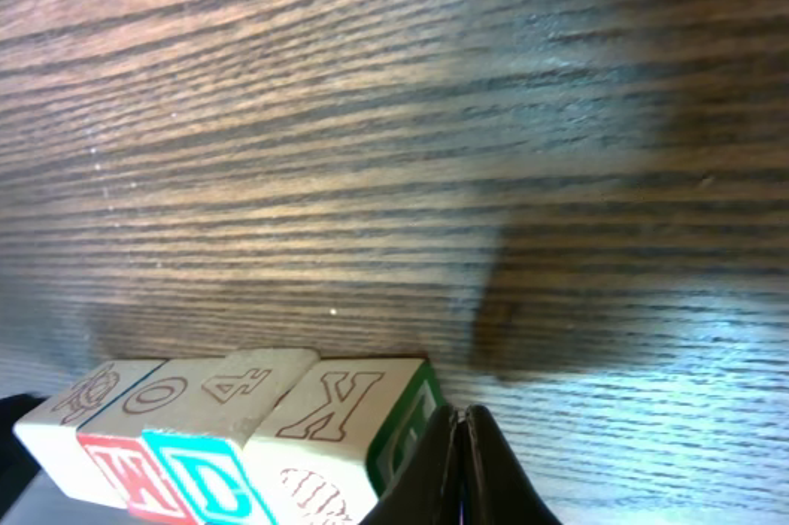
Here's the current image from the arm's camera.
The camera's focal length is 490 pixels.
the block @ (48, 427) L/R of the fingertips: left
camera-to-block @ (48, 427) distance (cm): 12.7
